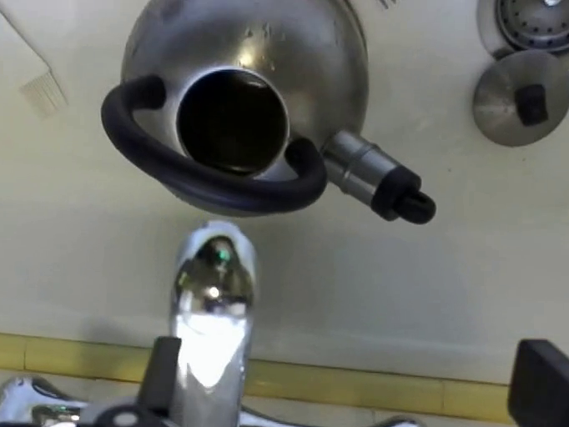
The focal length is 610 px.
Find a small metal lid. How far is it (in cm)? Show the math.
Location: (502, 103)
Endpoints: (522, 51), (522, 146)
Size in pixels = 146 - 51 = 95 px
Actual size ~ 7.2 cm
Depth = focal length * actual size / size in pixels = 610 * 7.2 / 95 = 46.2 cm
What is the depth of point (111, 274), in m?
0.519
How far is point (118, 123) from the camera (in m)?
0.341
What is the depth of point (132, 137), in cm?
33.1
